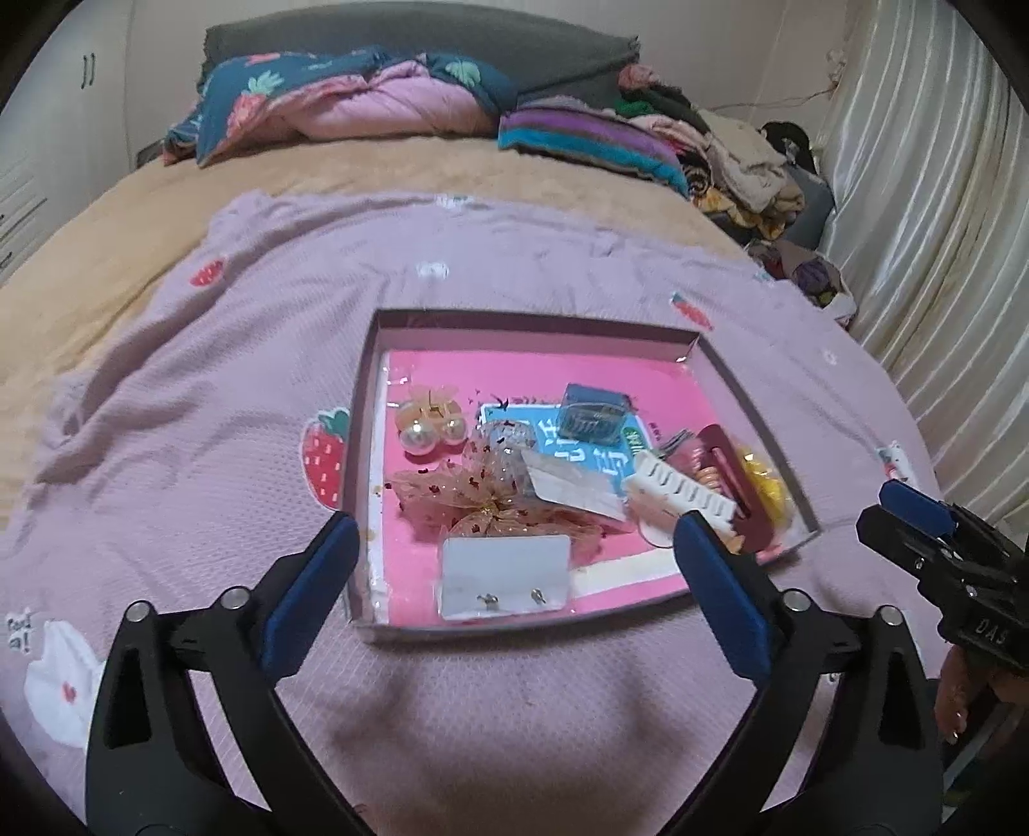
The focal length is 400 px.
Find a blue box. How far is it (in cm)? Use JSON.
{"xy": [592, 412], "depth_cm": 26.1}
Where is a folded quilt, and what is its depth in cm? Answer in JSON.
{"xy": [361, 97], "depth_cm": 79.4}
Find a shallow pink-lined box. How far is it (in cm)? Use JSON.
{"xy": [367, 412], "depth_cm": 24.1}
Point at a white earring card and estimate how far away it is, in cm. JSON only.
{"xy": [505, 576], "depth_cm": 17.0}
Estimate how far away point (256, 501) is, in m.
0.20
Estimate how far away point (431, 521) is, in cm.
20.5
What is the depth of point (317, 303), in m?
0.31
